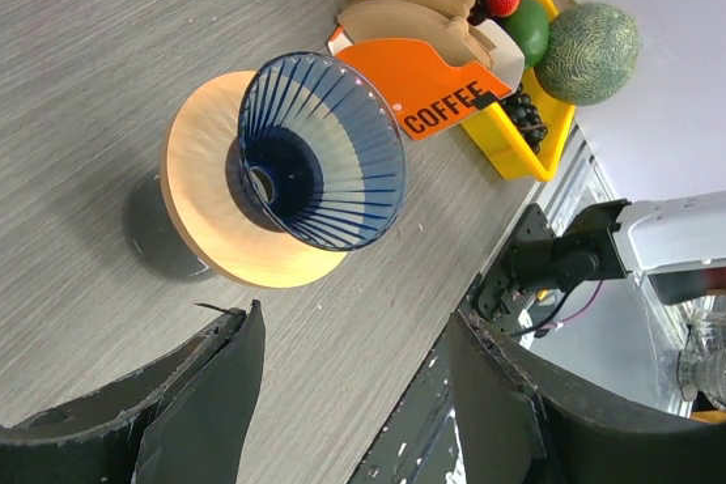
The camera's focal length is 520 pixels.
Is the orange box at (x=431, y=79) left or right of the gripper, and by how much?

Right by 6.7 centimetres.

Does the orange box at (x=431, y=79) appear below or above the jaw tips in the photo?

Above.

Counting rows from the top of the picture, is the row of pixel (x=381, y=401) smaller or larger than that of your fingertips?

Larger.

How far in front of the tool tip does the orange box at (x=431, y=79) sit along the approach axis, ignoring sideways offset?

About 35.6 centimetres.

